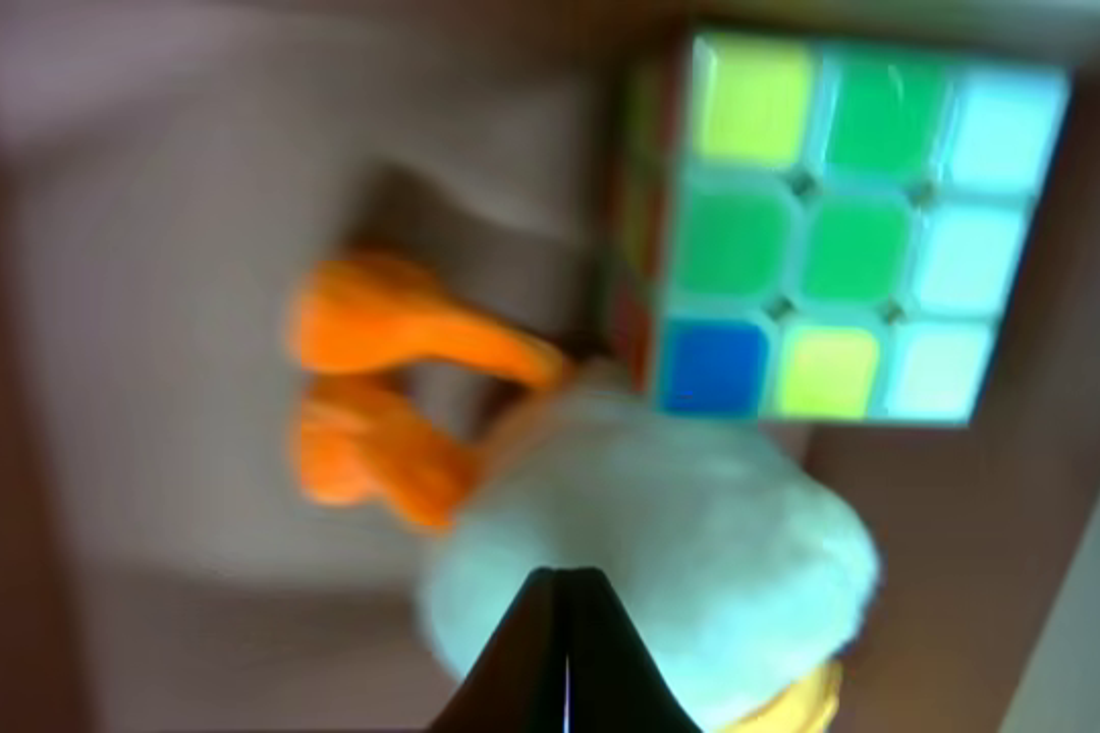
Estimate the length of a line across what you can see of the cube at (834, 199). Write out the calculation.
True size ~ 5.5 cm
Endpoints: (815, 419), (848, 42)
Size in the image = sqrt((848 - 815)**2 + (419 - 42)**2) = 378 px
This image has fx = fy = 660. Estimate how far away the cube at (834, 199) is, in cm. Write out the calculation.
Distance from the camera = focal length * true size / size in the image = 660 * 5.5 / 378 = 9.6 cm
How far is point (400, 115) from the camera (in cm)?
13.8
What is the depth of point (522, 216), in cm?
14.7
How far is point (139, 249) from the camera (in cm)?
14.1
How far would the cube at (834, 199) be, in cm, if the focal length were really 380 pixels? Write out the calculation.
Distance from the camera = focal length * true size / size in the image = 380 * 5.5 / 378 = 5.5 cm
